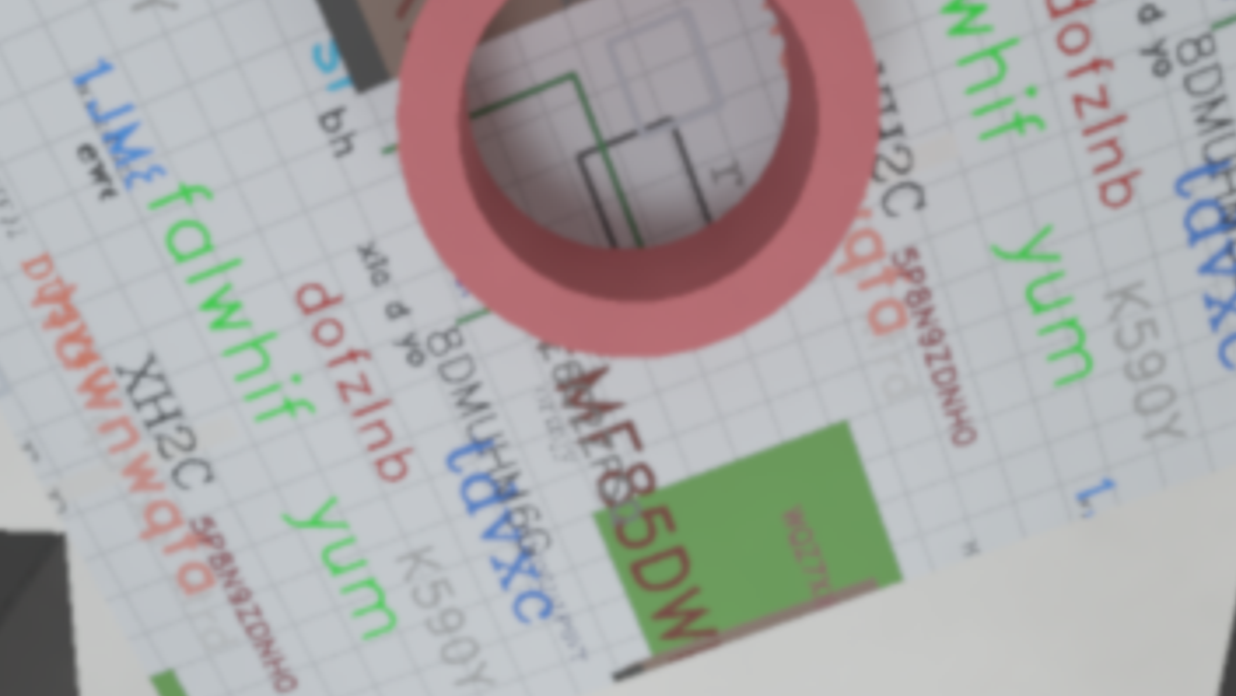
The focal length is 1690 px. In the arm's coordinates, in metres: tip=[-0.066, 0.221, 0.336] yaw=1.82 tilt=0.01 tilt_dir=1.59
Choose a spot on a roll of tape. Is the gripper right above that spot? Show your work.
Roll of tape: pixel (709, 260)
Spot straight below the gripper: (579, 117)
Offset right in the picture: about 0.029 m
Offset up in the picture: about -0.027 m
Picture right, in the arm's axes = (cos(yaw), sin(yaw)) = (cos(1.82), sin(1.82)) = (-0.247, 0.969)
Picture up, in the arm's axes = (-sin(yaw), cos(yaw)) = (-0.969, -0.247)
Move = offset right * picture right + offset up * picture up = 0.029 * (-0.247, 0.969) + (-0.027) * (-0.969, -0.247) = (0.019, 0.035) m
Goal = tip + move = (-0.066, 0.221) + (0.019, 0.035) = (-0.047, 0.256) m
Distance to move = sqrt(0.019^2 + 0.035^2) = 0.040 m
Lined up (within 0.02 m)? 0.040 >= 0.02, so no
